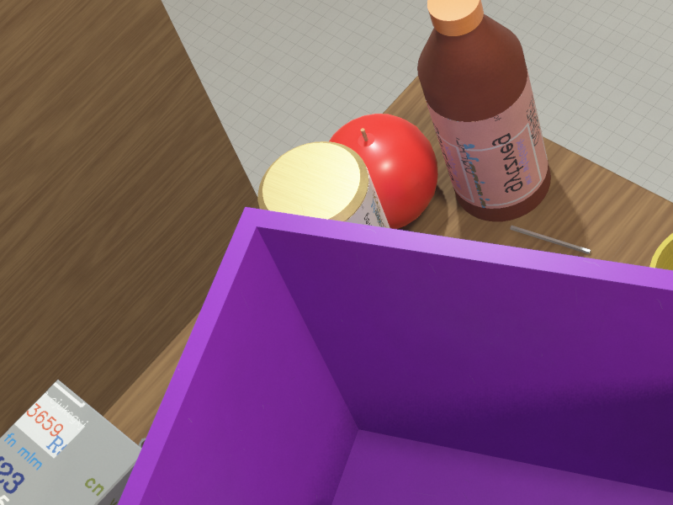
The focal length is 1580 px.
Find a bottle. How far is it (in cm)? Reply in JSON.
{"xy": [483, 112], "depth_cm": 92.2}
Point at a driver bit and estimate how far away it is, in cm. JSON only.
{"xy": [550, 240], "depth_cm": 99.2}
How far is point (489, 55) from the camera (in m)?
0.905
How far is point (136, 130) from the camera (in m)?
1.420
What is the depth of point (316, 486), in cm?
90.1
